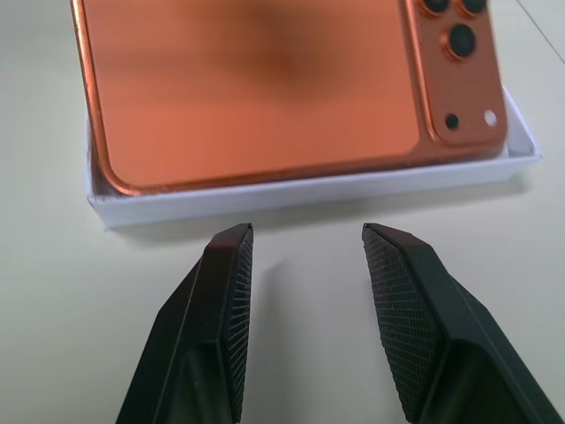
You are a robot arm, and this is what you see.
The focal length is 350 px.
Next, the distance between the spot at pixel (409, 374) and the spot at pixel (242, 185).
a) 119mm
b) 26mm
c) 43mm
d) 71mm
d
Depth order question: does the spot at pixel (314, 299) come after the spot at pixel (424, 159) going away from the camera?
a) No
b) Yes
a
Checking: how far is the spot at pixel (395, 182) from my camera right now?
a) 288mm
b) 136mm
b
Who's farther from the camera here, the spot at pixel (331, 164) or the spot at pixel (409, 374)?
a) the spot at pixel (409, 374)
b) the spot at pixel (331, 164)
b
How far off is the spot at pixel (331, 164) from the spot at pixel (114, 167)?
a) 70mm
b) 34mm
a
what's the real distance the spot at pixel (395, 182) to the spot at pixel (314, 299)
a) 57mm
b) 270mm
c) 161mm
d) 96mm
a
